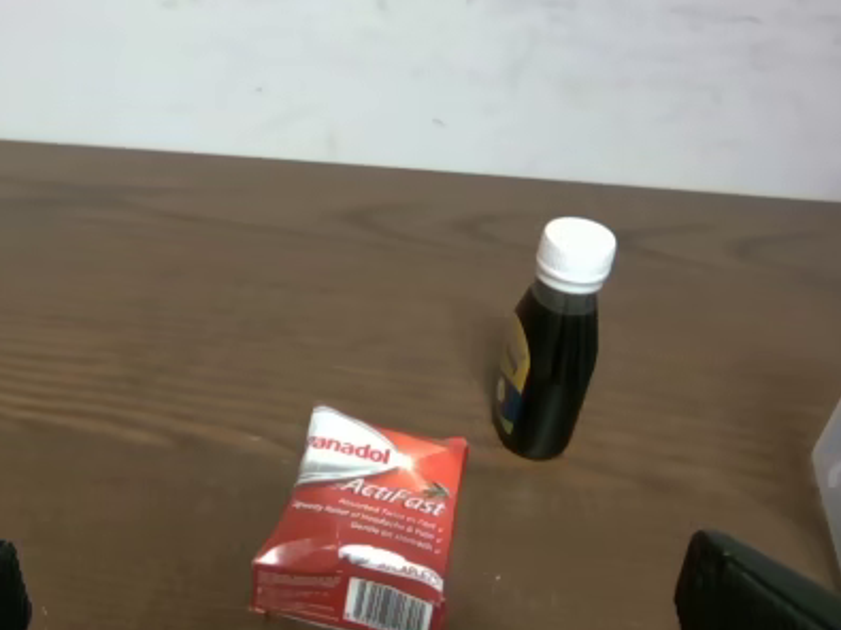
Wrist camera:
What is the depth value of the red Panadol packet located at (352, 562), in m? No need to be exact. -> 0.24m
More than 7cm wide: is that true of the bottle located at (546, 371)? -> no
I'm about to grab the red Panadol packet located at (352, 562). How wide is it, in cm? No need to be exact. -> 6cm
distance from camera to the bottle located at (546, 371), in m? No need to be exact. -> 0.30m
